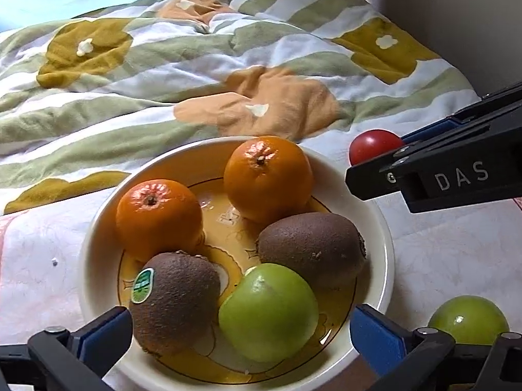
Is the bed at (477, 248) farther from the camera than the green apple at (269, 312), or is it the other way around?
The bed

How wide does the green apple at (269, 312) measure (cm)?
About 4.8 cm

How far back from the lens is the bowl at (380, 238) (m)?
About 0.233 m

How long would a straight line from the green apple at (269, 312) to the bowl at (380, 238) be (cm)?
About 9.4 cm

